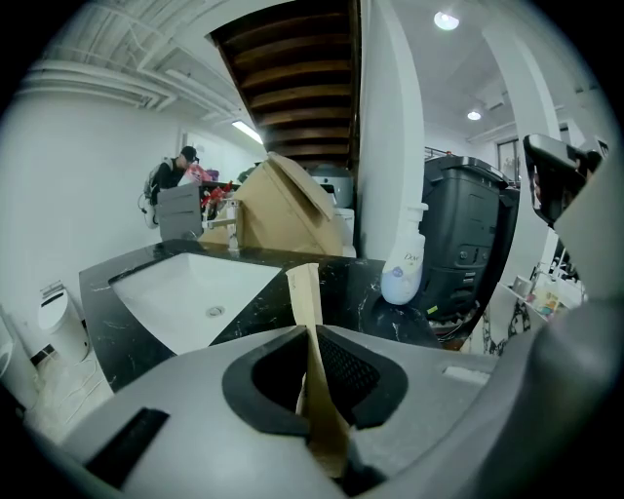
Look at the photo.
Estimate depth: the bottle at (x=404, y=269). 0.7 feet
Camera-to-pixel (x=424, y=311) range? 2.3 feet
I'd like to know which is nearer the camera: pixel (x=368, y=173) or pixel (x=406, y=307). pixel (x=406, y=307)
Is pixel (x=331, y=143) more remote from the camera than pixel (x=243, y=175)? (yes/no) yes
